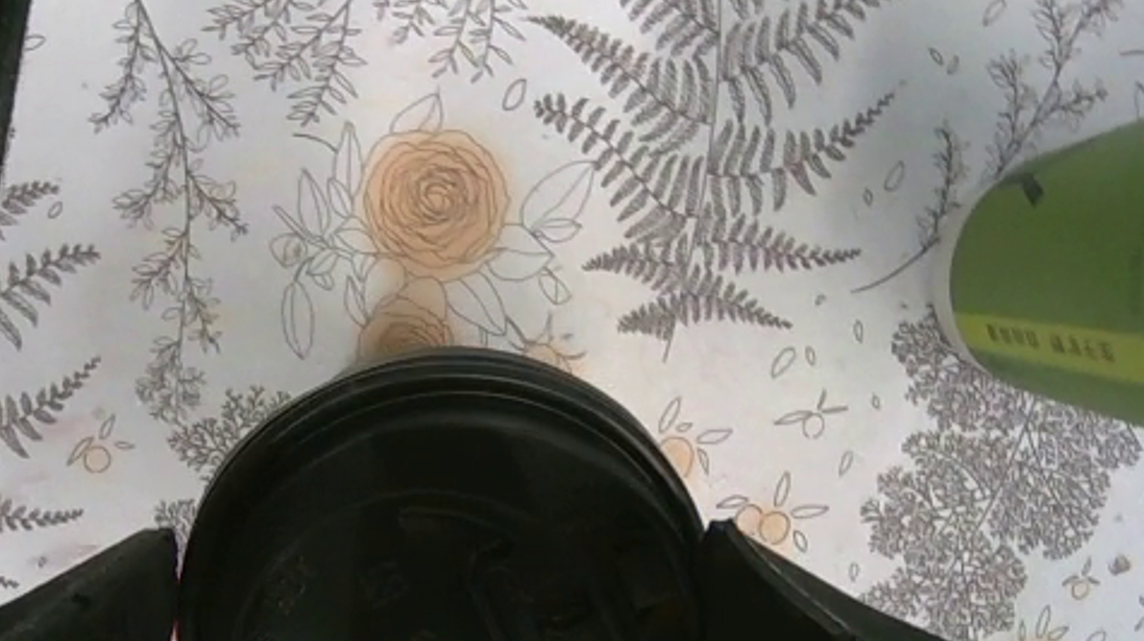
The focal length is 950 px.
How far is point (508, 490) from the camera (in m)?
0.14
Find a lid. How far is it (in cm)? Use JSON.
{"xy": [443, 618], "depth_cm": 14.7}
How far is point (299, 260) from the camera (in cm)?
25.6
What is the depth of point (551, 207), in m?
0.26
